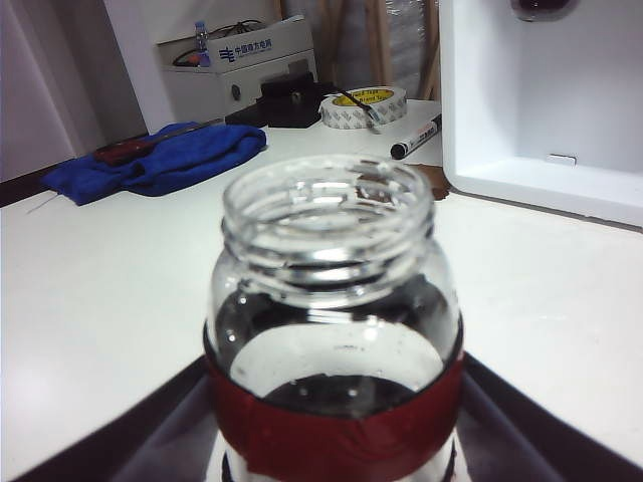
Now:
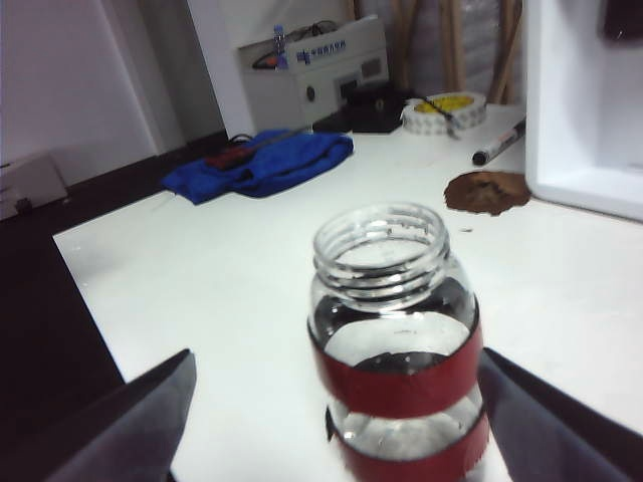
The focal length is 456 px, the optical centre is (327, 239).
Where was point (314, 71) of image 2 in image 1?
[239, 70]
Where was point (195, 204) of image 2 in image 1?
[78, 204]
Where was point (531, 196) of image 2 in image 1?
[451, 189]
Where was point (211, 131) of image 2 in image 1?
[137, 133]
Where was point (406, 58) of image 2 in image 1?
[334, 60]
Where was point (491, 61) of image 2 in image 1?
[417, 66]
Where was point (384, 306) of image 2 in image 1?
moved
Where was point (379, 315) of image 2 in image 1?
moved
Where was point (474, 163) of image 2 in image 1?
[393, 155]
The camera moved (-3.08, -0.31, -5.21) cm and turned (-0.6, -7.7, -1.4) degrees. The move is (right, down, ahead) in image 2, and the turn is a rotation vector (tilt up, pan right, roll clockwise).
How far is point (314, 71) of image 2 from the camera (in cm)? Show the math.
In image 1: (239, 70)
Lens distortion: small
With the camera's turn undone = (239, 70) rotated by (0.6, 7.7, 1.4) degrees = (305, 66)
Shift in x = 305 - 314 = -9 px, too small to triangulate
Depth by eye ≈ 183.4 cm
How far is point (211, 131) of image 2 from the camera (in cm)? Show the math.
In image 1: (137, 133)
Lens distortion: small
With the camera's turn undone = (137, 133) rotated by (0.6, 7.7, 1.4) degrees = (208, 129)
Shift in x = 208 - 211 = -3 px, too small to triangulate
Depth by eye ≈ 431.7 cm
